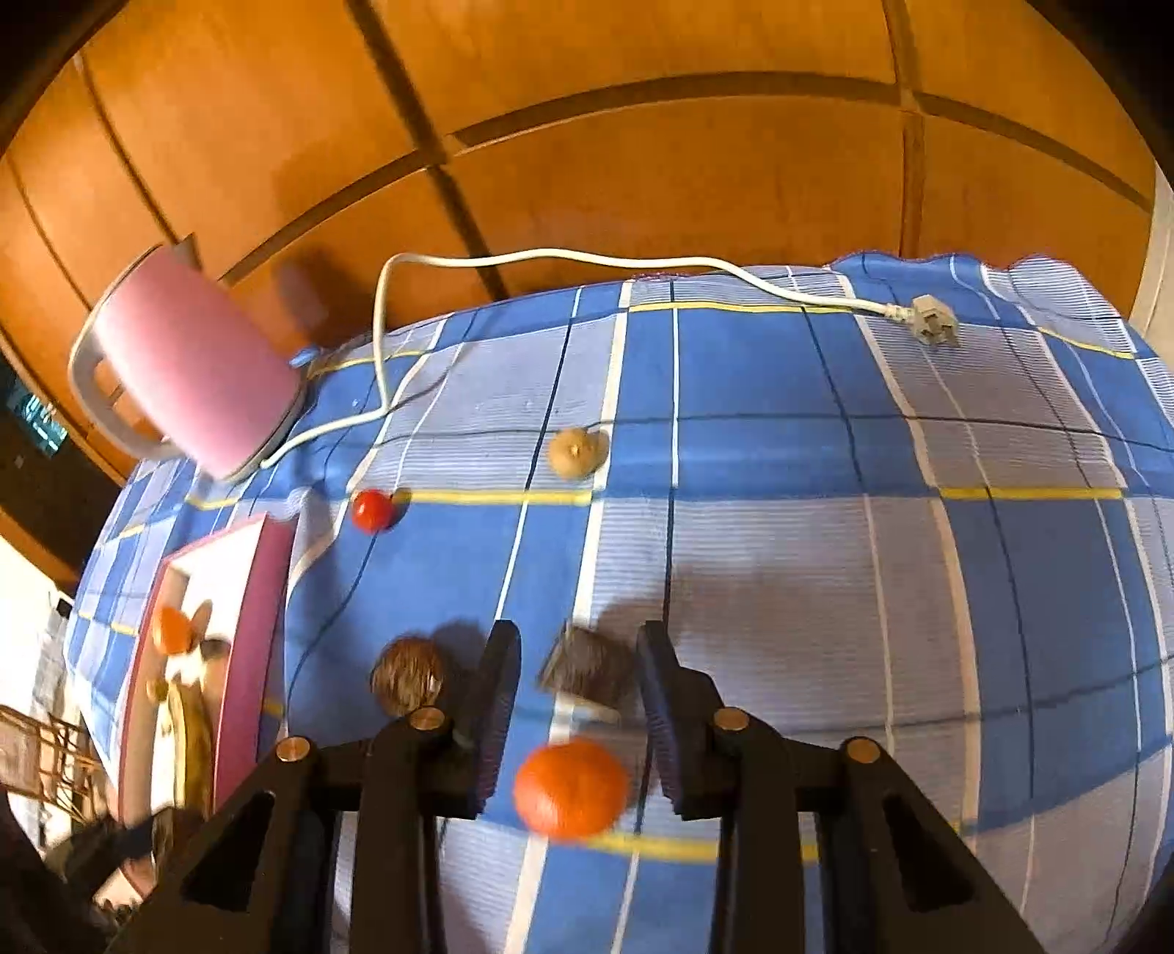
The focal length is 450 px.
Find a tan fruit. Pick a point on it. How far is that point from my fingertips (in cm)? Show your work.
Where the fingertips would meet: pixel (581, 637), depth ~ 12.9 cm
Tan fruit: pixel (574, 452), depth ~ 22.3 cm
Forward = object depth - fingertip depth = 22.3 - 12.9 = 9.4 cm
Right of the fingertips ~ -0.3 cm
Down from the fingertips ~ -6.7 cm
Straight-line distance = sqrt(forward**2 + right**2 + down**2) = sqrt(9.4**2 + (-0.3)**2 + (-6.7)**2) = 11.5 cm
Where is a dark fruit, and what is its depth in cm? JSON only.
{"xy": [408, 674], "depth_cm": 17.2}
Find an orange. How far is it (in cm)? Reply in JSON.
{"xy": [571, 787], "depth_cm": 12.3}
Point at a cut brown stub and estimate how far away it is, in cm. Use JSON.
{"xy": [588, 665], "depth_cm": 14.7}
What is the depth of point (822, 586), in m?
0.167
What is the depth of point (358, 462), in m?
0.293
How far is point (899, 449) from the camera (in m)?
0.186
